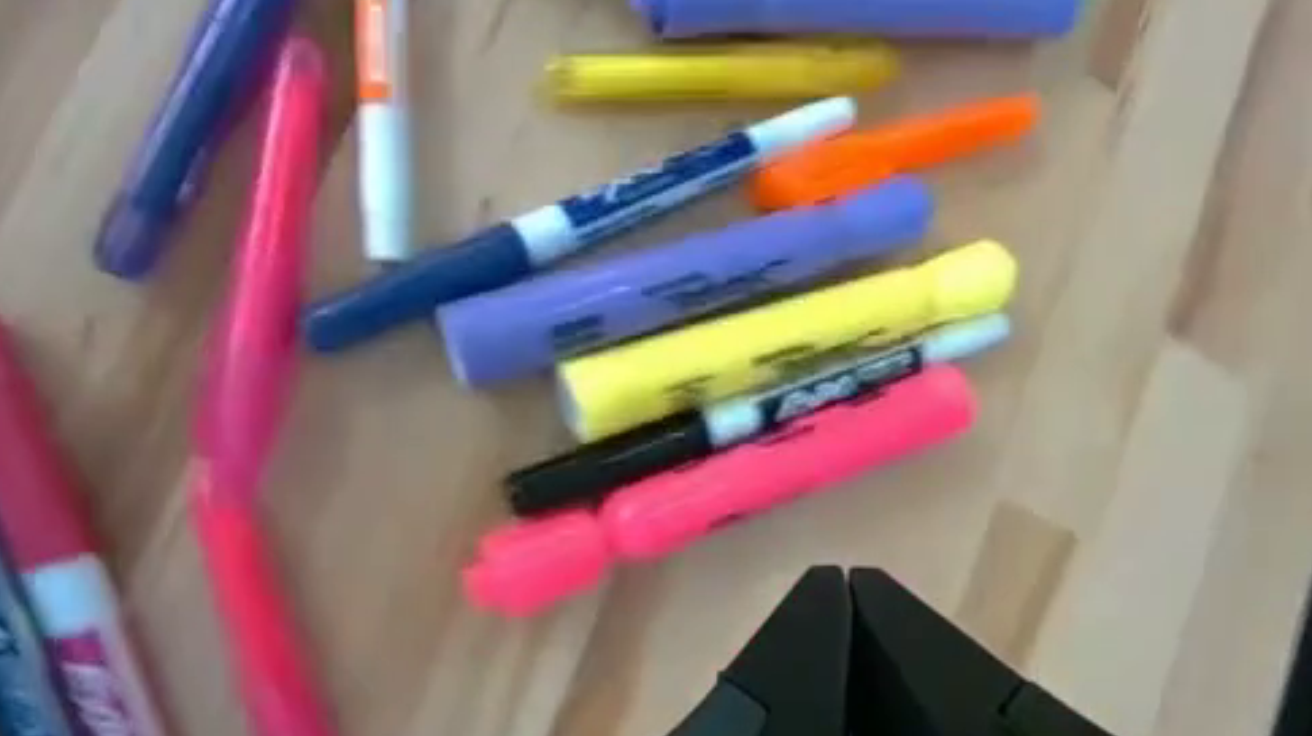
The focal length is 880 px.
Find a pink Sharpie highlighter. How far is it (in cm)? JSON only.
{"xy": [545, 558], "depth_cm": 18.3}
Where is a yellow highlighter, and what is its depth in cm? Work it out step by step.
Pixel: (683, 369)
Edge pixels: (779, 302), (800, 375)
Size in pixels = sqrt((800 - 779)^2 + (375 - 302)^2) = 76 px
Real size ≈ 1.8 cm
Distance from the camera = focal length * real size / size in pixels = 880 * 1.8 / 76 = 20.8 cm
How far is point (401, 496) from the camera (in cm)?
18.4
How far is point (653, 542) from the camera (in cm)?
19.2
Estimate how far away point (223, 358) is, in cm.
16.5
